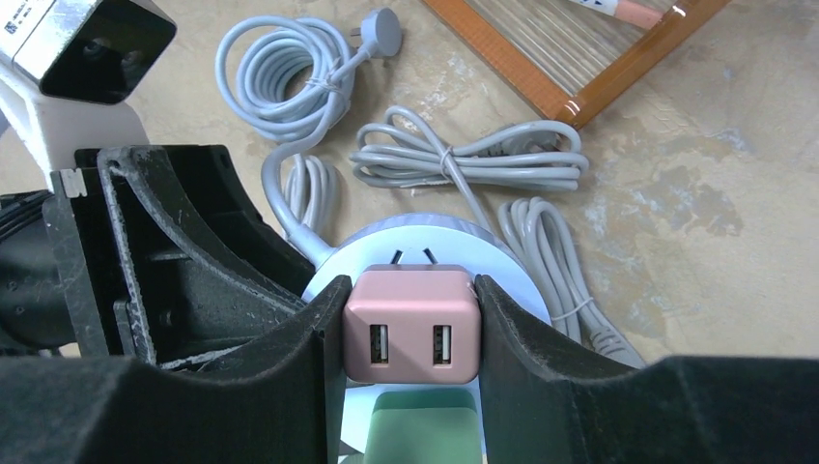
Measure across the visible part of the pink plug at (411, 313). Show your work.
Real size ≈ 3.7 cm
Edge pixels: (411, 270), (411, 383)
Size in pixels = 383 - 270 = 113 px
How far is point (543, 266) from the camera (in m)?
0.273
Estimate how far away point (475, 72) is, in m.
0.339
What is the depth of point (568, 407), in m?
0.054
